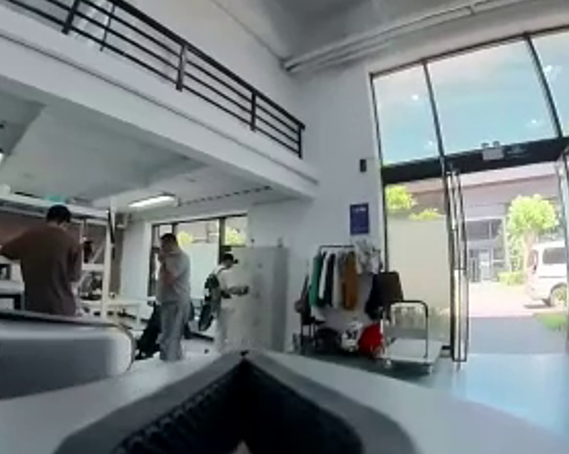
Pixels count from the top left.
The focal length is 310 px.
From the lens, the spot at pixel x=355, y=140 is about 4.9 m away.
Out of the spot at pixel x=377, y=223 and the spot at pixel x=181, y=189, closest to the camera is the spot at pixel x=377, y=223.
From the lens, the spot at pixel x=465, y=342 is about 3.5 m away.
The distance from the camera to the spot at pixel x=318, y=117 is 5.3 m.
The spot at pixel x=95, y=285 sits 5.3 m from the camera.
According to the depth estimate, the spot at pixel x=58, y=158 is 3.6 m from the camera.
